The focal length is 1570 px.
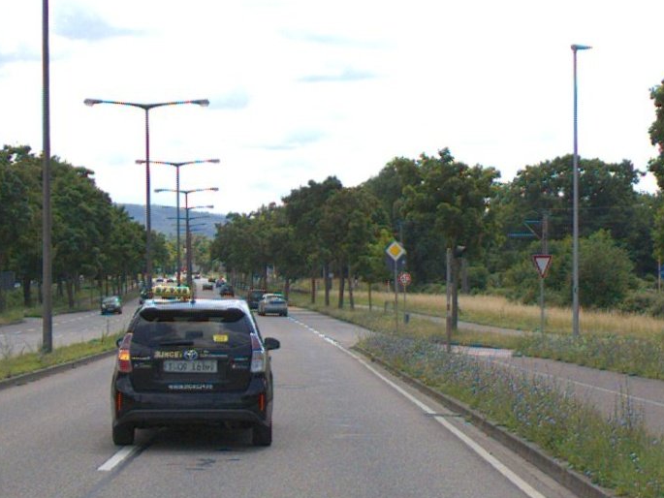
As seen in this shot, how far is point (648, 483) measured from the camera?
1131 cm

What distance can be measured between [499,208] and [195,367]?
56.1 m

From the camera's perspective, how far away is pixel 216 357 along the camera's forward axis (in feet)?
51.4

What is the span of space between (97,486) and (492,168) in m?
61.2

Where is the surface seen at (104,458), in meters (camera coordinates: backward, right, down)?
(-15.60, -2.27, 2.00)

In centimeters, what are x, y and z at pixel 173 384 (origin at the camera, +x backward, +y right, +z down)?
(-1567, -159, 129)

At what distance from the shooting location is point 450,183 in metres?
70.4

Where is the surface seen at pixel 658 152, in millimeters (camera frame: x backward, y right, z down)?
(-49873, 10414, -2932)

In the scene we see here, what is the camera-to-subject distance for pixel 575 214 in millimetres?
45126

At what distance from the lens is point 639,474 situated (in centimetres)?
1160

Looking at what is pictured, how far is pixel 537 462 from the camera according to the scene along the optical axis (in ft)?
50.9

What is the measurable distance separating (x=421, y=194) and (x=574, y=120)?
2531 cm

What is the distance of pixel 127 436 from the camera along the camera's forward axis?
634 inches

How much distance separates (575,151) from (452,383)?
20782mm

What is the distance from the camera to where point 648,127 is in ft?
168

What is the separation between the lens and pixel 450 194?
70572mm
